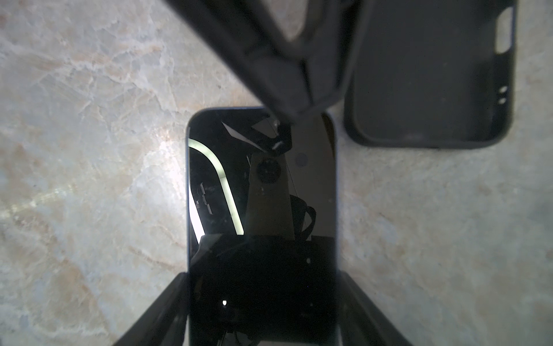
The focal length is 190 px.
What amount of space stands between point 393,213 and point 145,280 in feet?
0.432

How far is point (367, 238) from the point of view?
9.8 cm

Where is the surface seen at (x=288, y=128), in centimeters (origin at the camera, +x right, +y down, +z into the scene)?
(1.2, -2.0, 9.1)

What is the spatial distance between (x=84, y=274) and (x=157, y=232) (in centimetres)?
4.5

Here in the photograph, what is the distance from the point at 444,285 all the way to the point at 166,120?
0.531ft

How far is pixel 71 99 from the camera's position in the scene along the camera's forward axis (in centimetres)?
10.4

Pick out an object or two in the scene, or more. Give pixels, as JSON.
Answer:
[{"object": "phone", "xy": [314, 194]}]

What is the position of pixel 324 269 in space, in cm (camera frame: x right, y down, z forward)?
(2.9, 4.1, 8.9)

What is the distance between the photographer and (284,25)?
0.101 metres

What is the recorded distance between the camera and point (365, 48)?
0.320ft

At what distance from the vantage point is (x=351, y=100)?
0.094 meters

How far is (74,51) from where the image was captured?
0.105 metres

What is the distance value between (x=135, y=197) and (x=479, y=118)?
178 millimetres

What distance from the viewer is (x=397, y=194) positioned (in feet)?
0.322

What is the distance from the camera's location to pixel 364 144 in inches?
3.75
